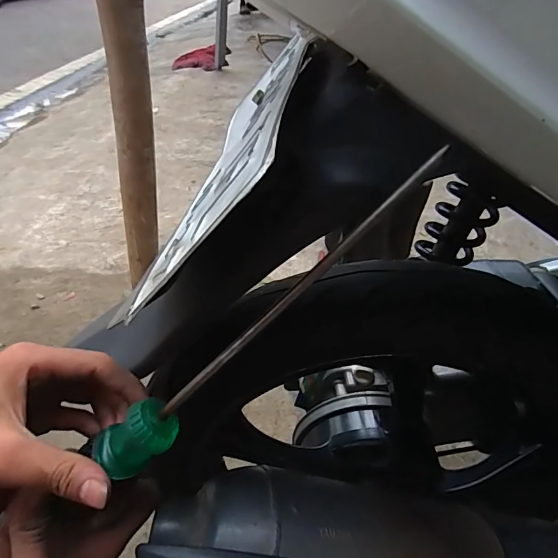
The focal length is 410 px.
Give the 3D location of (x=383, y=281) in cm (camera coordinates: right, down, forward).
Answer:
(8.0, 0.2, 31.7)

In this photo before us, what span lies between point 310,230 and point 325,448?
0.934 feet

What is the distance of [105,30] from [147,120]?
13.9cm

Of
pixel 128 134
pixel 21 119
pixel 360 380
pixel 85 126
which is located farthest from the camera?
pixel 21 119

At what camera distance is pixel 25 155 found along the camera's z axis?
1629 mm

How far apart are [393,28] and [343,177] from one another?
0.068 metres

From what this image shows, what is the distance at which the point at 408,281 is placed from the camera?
0.314 m

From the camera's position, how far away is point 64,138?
5.714ft

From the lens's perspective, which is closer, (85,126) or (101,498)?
(101,498)

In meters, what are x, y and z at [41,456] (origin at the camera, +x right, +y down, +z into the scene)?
(-0.123, 0.092, 0.214)

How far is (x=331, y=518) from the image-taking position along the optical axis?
0.284 m

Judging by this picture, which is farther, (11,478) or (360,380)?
(360,380)

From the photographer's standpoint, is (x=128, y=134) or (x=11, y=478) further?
(x=128, y=134)

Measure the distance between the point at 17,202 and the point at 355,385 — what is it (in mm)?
1265

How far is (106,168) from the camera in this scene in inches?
58.82

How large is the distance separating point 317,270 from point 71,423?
205 millimetres

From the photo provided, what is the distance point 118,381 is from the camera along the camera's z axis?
0.251 meters

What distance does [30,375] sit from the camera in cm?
23.4

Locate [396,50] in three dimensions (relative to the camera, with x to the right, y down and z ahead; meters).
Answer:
(0.041, -0.081, 0.146)

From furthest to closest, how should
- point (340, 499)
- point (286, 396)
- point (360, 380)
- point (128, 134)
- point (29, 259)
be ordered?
point (29, 259)
point (286, 396)
point (128, 134)
point (360, 380)
point (340, 499)

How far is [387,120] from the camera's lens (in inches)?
7.27

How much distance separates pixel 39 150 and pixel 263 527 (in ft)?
6.023

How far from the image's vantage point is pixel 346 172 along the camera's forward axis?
0.195 m
